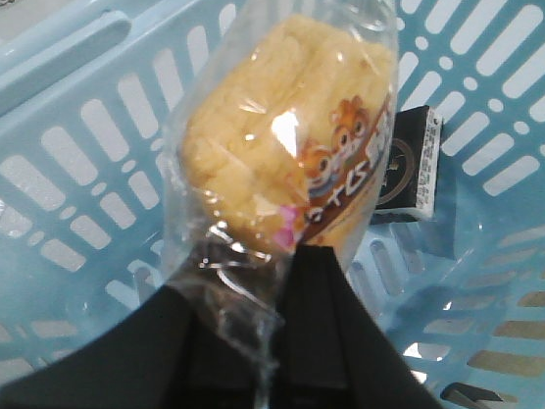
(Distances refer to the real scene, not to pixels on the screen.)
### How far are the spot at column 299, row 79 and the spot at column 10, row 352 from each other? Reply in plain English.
Roughly 17.4 centimeters.

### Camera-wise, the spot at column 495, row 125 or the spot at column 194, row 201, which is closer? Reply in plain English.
The spot at column 194, row 201, it seems.

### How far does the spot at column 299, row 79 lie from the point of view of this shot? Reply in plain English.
Looks like 12.9 centimeters.

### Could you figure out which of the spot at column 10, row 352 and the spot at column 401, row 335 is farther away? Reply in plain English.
I think the spot at column 401, row 335.

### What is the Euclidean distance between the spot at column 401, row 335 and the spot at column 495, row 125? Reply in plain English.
Estimated: 14.2 centimeters.

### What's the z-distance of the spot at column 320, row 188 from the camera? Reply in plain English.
Depth: 12.7 centimeters.

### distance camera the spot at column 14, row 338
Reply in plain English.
The depth is 22.0 centimeters.

